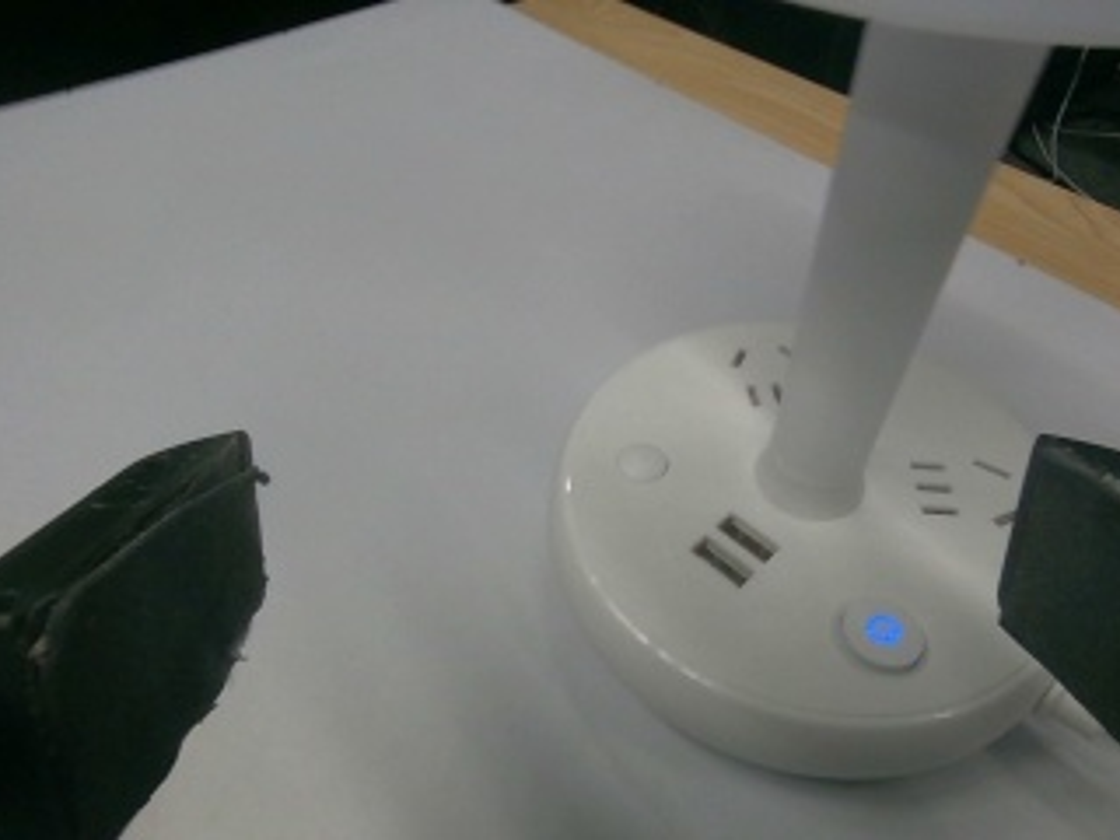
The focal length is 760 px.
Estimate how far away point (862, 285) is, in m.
0.126
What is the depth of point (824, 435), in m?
0.152
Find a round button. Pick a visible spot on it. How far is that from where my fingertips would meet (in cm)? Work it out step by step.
Where the fingertips would meet: at (612, 463), depth ~ 11.2 cm
Round button: at (883, 642), depth ~ 14.6 cm
Ahead = object depth - fingertip depth = 14.6 - 11.2 = 3.4 cm
Right of the fingertips ~ 5.5 cm
Down from the fingertips ~ 3.6 cm
Distance = sqrt(ahead**2 + right**2 + down**2) = sqrt(3.4**2 + 5.5**2 + 3.6**2) = 7.4 cm
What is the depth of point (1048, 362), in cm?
24.1
